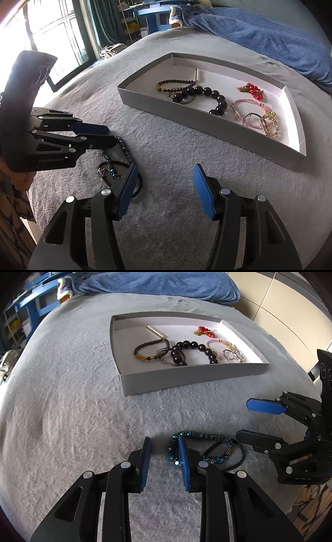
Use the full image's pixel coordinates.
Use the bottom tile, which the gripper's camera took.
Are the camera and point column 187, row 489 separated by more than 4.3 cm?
Yes.
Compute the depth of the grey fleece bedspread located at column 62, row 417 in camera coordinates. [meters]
About 0.113 m.
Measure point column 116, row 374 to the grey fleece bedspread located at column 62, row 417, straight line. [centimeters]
That's roughly 9.0 cm.
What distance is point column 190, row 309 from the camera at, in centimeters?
I'd say 38.2 cm.
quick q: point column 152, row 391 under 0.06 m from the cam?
No.
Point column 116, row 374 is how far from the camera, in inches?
Estimated at 6.1 in.
